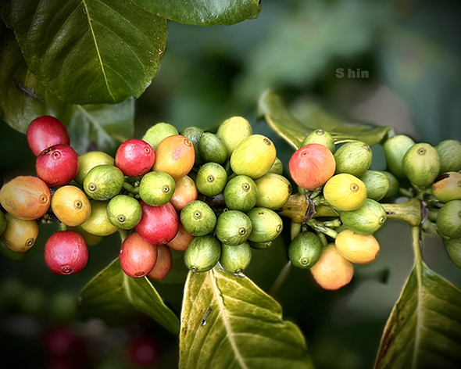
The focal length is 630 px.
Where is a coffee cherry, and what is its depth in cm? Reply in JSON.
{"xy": [137, 256], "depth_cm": 18.9}
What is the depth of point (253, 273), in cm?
24.6
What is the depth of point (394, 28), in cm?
25.7
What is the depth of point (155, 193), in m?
0.18
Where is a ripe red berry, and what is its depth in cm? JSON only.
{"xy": [312, 166], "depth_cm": 18.7}
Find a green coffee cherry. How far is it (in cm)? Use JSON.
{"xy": [364, 217], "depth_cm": 19.0}
